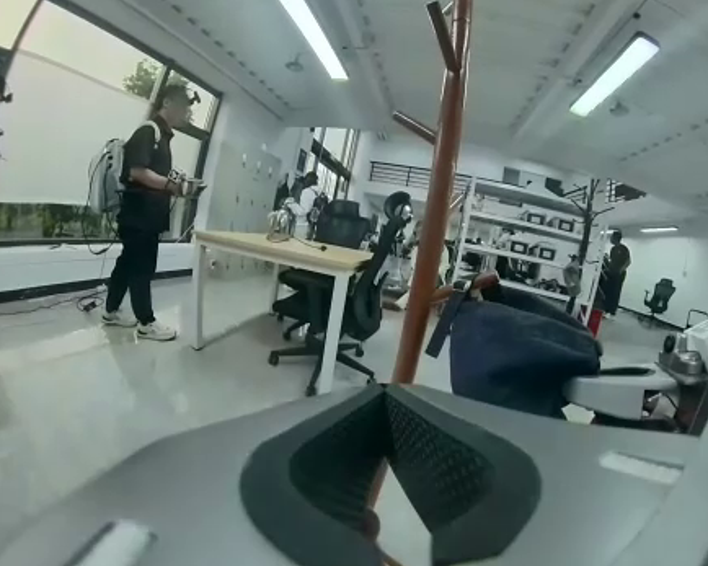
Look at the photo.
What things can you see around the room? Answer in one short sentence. I can see a table, office chairs, a wooden pole with pegs, a dark blue bag, white shelves and a few people.
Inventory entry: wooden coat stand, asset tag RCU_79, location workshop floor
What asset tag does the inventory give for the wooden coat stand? RCU_79
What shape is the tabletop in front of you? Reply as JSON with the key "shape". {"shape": "rectangular"}
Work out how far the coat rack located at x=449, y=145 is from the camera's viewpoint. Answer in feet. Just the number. 1
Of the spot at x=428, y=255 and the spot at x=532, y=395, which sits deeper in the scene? spot at x=428, y=255
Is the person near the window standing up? Yes, they're standing.
